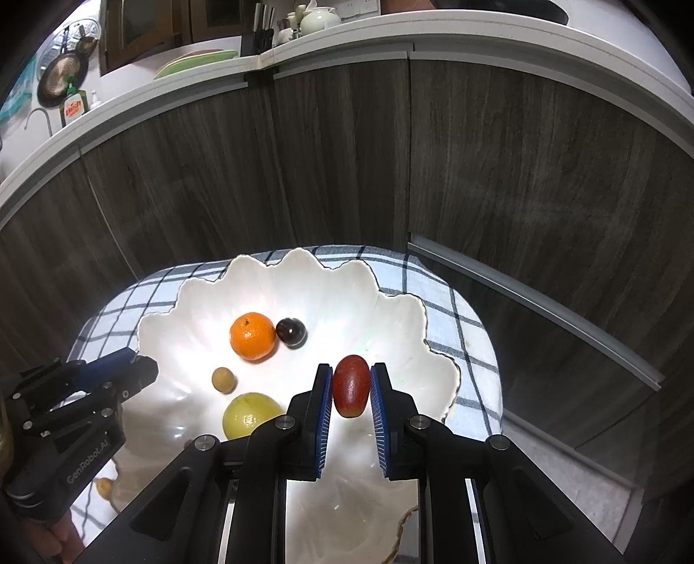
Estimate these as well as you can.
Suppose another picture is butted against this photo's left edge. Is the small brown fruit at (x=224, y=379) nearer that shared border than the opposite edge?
Yes
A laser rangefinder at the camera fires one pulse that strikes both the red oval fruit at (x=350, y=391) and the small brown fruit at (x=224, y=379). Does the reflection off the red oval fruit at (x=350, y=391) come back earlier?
Yes
